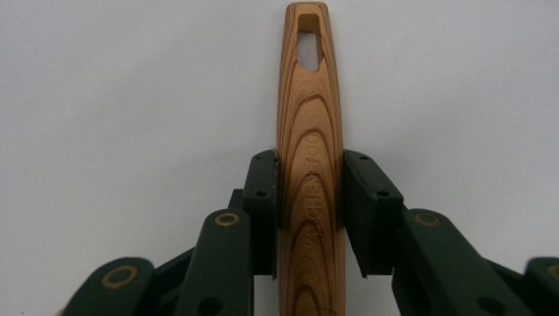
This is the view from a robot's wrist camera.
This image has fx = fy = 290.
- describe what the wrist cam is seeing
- A dark two-jaw gripper is closed around a brown wood-grain handle with a hole in its end, against a plain pale background.
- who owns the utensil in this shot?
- Can't tell from the photo.
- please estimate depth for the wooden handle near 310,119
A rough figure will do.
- around 87 mm
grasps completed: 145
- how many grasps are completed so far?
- 145 grasps
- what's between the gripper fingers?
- A brown wood-grain handle.
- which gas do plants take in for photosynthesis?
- Carbon dioxide.
